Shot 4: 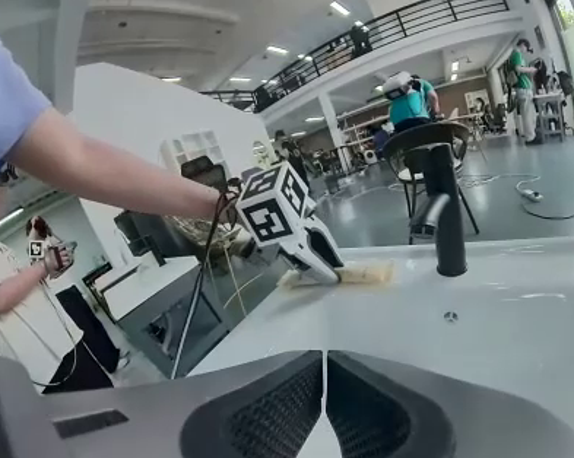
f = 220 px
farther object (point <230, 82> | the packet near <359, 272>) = point <230, 82>
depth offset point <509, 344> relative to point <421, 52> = -3.59 m
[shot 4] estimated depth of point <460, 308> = 0.21 m
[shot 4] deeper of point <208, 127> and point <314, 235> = point <208, 127>
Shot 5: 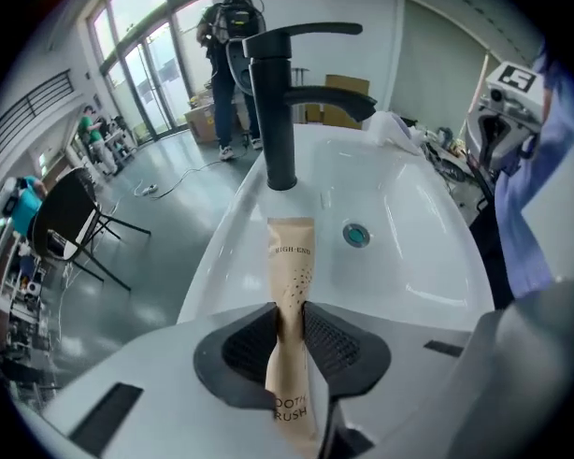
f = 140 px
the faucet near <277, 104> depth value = 0.11 m
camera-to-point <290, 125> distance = 0.13 m
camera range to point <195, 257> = 0.73 m
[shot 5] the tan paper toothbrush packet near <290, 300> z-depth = 0.10 m
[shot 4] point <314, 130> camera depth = 6.27 m
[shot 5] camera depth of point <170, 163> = 1.42 m
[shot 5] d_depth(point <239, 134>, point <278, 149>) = 1.56 m
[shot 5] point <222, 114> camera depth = 1.01 m
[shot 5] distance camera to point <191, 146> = 1.66 m
